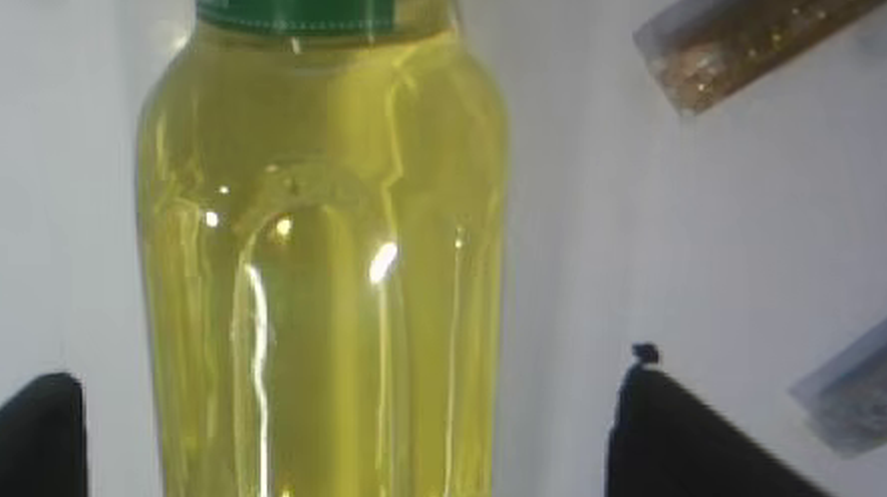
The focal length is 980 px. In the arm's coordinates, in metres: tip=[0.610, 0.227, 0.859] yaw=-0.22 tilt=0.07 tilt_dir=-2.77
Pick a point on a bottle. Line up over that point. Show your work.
Bottle: at (320, 201)
Where the gripper would land: (358, 301)
Error right in the image: about -0.006 m
Error up in the image: about 0.016 m
Image right, in the arm's axes = (cos(yaw), sin(yaw)) = (cos(-0.22), sin(-0.22)) = (0.976, -0.218)
Image up, in the arm's axes = (-sin(yaw), cos(yaw)) = (0.218, 0.976)
Move = error right * image right + error up * image up = -0.006 * (0.976, -0.218) + 0.016 * (0.218, 0.976) = (-0.002, 0.017) m
Target = tip + move = (0.610, 0.227) + (-0.002, 0.017) = (0.608, 0.244) m
Distance to move = sqrt((-0.002)^2 + 0.017^2) = 0.017 m
Lined up already (within 0.02 m)? 0.017 < 0.02, so yes
